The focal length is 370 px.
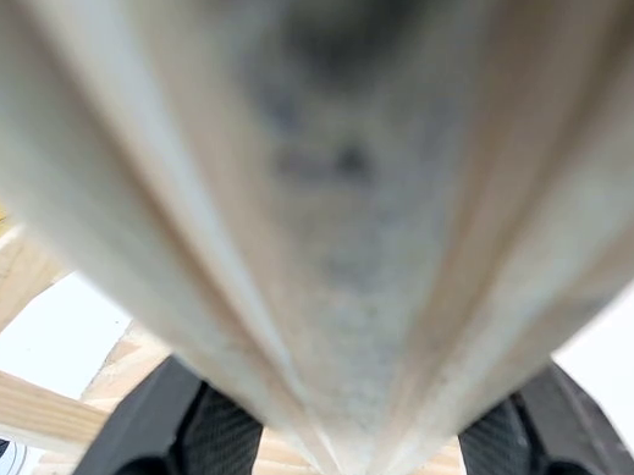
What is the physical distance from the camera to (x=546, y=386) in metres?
0.058

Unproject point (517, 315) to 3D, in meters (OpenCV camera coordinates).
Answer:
(0.030, 0.012, 0.053)

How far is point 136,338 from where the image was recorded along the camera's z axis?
0.239 meters

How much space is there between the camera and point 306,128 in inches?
1.73

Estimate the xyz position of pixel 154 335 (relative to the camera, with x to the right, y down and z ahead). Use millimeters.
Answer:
(-27, 16, 63)

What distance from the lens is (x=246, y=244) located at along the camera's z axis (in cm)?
5.1

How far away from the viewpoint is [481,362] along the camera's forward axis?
0.058 meters

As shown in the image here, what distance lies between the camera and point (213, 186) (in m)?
0.049

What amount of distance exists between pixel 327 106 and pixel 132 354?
23.6 cm

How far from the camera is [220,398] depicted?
66mm

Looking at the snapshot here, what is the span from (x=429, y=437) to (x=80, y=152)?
75 mm

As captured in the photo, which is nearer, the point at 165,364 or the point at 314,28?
the point at 314,28

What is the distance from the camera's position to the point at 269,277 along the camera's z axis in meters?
0.053

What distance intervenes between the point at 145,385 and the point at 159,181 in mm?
38

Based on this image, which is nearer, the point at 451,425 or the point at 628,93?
the point at 628,93

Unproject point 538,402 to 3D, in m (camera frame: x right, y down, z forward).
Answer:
(0.036, 0.027, 0.056)

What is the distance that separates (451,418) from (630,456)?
0.090ft

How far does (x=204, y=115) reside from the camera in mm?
46

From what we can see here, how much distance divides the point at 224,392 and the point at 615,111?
72 millimetres

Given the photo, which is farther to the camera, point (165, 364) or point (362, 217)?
point (165, 364)
